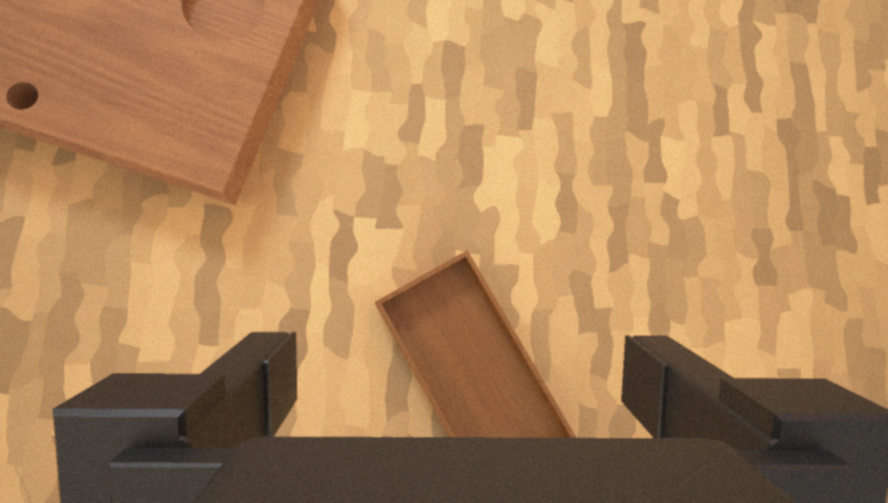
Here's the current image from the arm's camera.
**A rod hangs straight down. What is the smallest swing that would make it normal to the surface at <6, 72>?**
0 deg

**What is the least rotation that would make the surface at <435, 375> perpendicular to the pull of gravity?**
0 deg

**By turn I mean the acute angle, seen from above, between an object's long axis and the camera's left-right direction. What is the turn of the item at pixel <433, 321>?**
60 deg

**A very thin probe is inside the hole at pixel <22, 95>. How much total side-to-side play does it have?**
1.1 cm

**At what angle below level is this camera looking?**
78 deg

